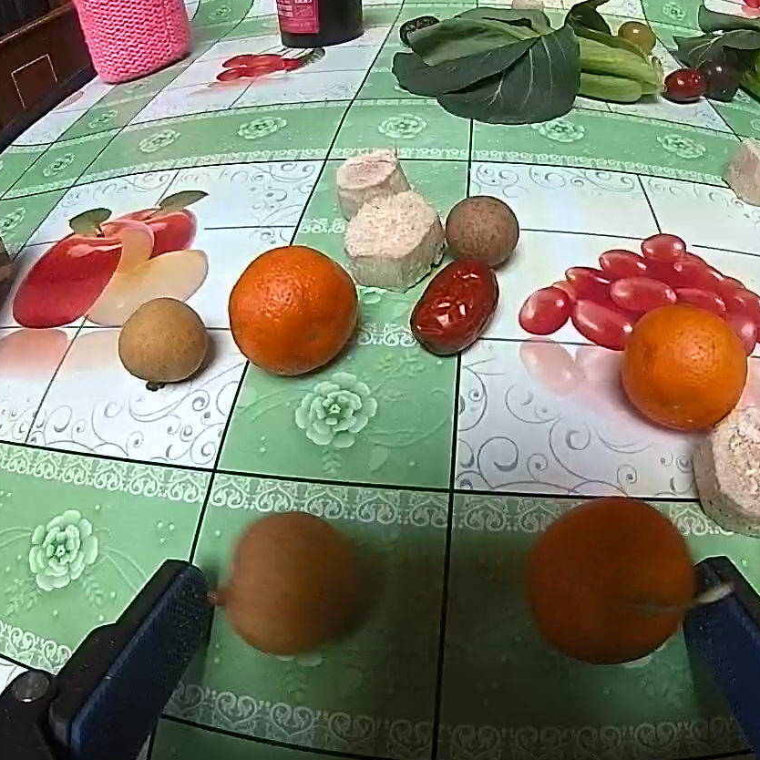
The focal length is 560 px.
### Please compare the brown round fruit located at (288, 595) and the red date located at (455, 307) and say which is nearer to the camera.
brown round fruit

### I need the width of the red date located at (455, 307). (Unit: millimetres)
18

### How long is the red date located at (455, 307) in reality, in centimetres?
2.8

